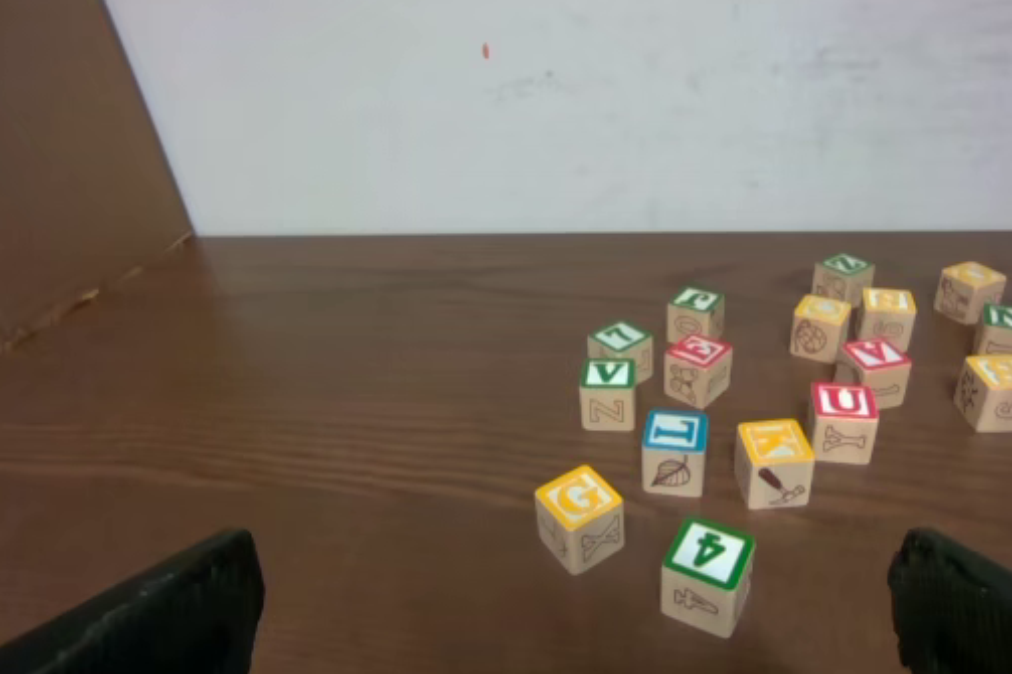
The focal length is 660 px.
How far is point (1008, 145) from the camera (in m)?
0.534
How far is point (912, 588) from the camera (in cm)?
9.0
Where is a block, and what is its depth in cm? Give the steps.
Pixel: (707, 578)
Opposite edges: (688, 625), (725, 527)
Span in pixels = √((725 - 688)² + (625 - 527)²) = 105 px
True span ≈ 4.2 cm
Distance from the camera = focal length × true span / span in pixels = 660 × 4.2 / 105 = 26.4 cm
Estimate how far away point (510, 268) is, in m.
0.573
